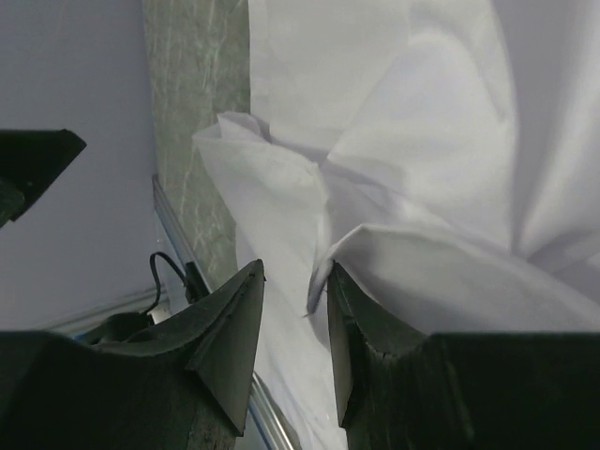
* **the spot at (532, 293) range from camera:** 3.6 inches
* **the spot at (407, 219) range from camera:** 4.8 inches
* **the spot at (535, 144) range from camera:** 3.4 inches
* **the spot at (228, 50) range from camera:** 10.7 inches
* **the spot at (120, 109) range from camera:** 20.8 inches
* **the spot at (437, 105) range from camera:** 4.2 inches
